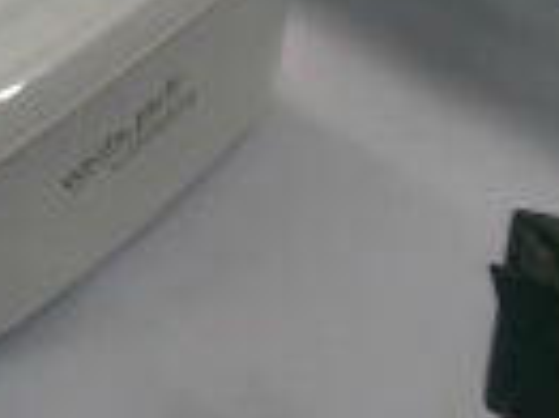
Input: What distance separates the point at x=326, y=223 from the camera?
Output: 0.184 m
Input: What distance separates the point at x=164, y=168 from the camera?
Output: 0.168 m
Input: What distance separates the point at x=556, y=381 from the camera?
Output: 0.093 m
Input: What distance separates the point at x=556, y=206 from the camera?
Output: 0.189 m
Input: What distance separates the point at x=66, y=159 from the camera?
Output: 0.140 m
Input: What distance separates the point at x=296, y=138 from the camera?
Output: 0.195 m
